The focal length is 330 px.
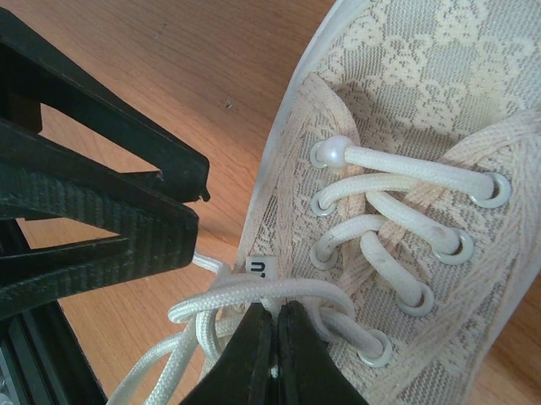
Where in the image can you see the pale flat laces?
[254, 295]

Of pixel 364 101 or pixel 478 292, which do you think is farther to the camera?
pixel 364 101

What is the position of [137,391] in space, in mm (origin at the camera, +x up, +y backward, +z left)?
(-119, -205, 83)

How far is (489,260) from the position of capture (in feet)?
0.249

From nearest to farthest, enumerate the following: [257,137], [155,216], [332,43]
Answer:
[155,216], [332,43], [257,137]

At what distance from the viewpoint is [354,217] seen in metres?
0.092

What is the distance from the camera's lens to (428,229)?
8.0 cm

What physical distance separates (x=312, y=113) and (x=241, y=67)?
0.099 m

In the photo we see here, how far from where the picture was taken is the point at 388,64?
0.104 meters

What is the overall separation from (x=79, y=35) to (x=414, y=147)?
309 mm

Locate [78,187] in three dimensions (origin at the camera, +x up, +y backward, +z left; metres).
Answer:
(0.003, -0.065, 0.038)

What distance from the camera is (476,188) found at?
0.256 ft

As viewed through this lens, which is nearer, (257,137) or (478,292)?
(478,292)

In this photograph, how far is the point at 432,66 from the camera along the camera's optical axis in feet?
0.325

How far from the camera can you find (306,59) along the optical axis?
4.44 inches

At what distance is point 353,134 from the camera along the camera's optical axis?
0.323ft

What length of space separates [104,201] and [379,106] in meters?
0.089

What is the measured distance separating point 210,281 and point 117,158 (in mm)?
121
